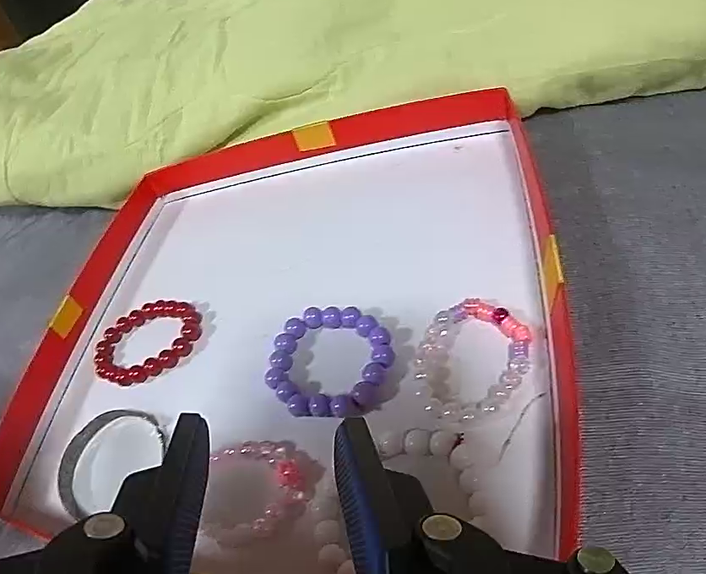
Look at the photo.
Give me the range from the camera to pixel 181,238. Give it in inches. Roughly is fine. It's about 13 in away.
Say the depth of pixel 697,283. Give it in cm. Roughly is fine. About 20 cm.
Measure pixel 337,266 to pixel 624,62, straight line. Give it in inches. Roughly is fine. Just about 9 in.
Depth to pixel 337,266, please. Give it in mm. 266 mm.
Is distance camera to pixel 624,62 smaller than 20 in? yes
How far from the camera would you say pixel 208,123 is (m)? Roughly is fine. Roughly 0.36 m.
